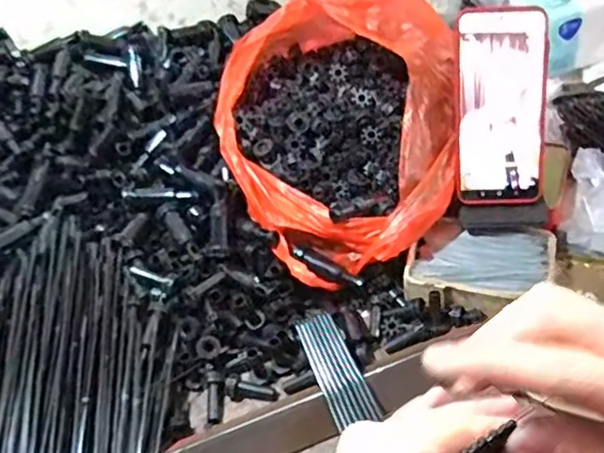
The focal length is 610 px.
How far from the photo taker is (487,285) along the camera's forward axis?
20.31 inches

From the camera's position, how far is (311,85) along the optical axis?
61.9 centimetres

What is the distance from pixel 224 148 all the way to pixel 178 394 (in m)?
0.213

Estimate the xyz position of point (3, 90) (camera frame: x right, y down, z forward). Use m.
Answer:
(-0.306, -0.140, 0.726)

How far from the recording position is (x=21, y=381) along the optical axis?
0.481 m

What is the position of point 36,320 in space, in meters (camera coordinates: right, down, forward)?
(-0.204, 0.077, 0.519)

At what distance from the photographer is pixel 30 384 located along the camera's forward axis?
0.480m

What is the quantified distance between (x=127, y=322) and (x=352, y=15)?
0.326m

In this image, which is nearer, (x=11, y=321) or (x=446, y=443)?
(x=446, y=443)

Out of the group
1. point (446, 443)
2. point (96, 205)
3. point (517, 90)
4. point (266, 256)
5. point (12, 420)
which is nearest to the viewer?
point (446, 443)

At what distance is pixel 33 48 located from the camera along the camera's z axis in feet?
2.521

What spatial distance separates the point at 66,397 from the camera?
1.559 ft

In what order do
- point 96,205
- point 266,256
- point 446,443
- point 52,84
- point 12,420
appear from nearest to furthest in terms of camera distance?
point 446,443 < point 12,420 < point 266,256 < point 96,205 < point 52,84

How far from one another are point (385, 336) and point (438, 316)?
4.9 centimetres

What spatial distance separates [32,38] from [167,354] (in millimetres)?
442

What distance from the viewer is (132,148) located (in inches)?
26.71

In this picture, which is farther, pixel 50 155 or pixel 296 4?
pixel 50 155

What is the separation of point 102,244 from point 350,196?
22.5cm

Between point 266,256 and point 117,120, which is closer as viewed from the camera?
point 266,256

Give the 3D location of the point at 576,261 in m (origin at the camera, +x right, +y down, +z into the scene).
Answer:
(0.262, 0.033, 0.544)

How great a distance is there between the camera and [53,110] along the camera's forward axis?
710 mm

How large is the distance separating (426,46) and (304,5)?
12.5 centimetres

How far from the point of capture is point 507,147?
525 millimetres
